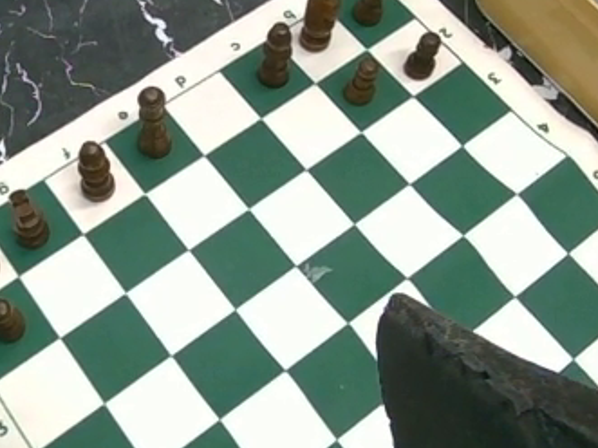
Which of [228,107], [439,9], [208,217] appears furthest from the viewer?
[439,9]

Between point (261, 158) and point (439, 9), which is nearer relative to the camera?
point (261, 158)

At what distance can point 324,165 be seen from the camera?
403 millimetres

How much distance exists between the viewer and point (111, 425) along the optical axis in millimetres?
336

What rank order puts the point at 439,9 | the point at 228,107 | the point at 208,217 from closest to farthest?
the point at 208,217 < the point at 228,107 < the point at 439,9

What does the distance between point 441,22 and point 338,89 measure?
0.246ft

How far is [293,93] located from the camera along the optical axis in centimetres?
41.9

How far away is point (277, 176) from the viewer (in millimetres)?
397

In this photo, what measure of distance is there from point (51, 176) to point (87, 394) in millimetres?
112

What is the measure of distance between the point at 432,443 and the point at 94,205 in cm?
28.4

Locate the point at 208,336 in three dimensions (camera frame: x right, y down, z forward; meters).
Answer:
(-0.042, 0.052, 0.359)

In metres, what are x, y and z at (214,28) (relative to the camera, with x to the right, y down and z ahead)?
(-0.048, -0.109, 0.430)

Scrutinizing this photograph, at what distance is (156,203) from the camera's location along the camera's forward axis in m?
0.38

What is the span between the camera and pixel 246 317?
14.38 inches

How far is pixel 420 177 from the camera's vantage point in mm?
408

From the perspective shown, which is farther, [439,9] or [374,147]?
[439,9]

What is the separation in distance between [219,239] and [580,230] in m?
0.18

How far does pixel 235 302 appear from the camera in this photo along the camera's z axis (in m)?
0.37

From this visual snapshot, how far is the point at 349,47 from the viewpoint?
43.5 cm

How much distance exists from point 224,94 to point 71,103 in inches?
3.20

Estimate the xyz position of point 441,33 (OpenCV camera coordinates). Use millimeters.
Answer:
(76, -105, 446)

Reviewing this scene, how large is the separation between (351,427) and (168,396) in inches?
3.20
